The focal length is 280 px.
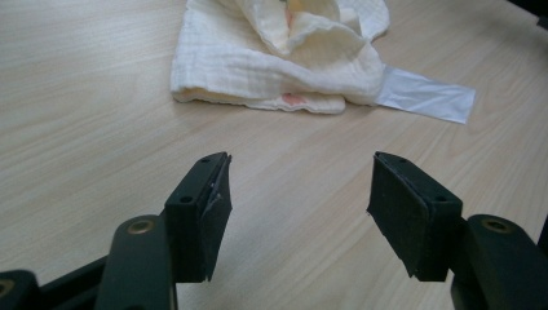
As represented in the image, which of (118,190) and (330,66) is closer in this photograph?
(118,190)

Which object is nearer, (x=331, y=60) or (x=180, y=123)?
(x=180, y=123)

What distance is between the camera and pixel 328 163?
0.18 m

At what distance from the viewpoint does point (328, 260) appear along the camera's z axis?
0.15 meters

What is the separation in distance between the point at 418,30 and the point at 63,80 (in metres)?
0.34

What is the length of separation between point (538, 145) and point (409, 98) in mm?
122

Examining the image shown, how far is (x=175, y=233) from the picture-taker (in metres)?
0.07

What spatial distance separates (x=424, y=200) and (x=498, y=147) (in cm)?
21.5

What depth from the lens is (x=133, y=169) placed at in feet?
0.49

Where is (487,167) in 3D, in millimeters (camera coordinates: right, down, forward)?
(163, 9, 212)

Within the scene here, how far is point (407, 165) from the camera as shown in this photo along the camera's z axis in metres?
0.09

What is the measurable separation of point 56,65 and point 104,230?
12.1cm

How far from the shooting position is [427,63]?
0.28 meters

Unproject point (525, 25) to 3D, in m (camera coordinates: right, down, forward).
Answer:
(0.363, -0.188, 0.403)

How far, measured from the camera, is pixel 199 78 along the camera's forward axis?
180 millimetres

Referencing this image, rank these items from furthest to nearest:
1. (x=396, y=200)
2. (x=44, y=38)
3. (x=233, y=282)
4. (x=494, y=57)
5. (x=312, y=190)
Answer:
(x=494, y=57) > (x=44, y=38) > (x=312, y=190) > (x=233, y=282) > (x=396, y=200)

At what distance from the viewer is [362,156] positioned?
0.626 ft
